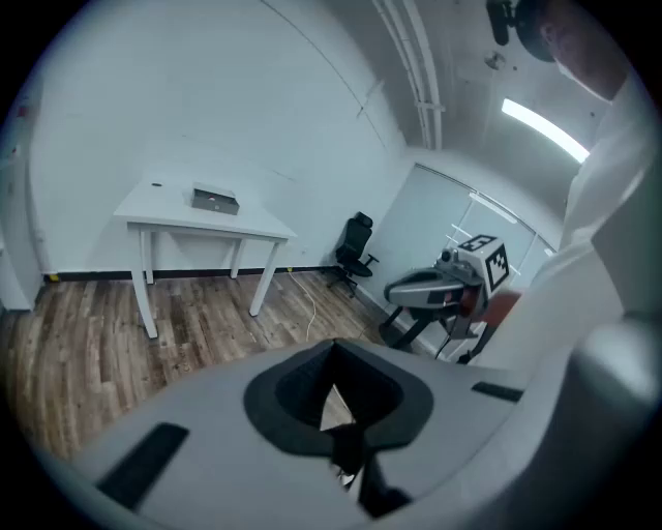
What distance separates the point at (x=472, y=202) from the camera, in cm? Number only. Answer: 175.0
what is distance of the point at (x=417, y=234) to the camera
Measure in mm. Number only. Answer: 2207
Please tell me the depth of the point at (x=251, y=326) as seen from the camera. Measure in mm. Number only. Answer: 1051
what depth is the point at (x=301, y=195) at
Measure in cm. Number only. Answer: 143.2
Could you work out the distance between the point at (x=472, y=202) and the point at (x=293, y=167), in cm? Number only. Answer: 243.5
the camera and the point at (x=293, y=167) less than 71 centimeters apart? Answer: no
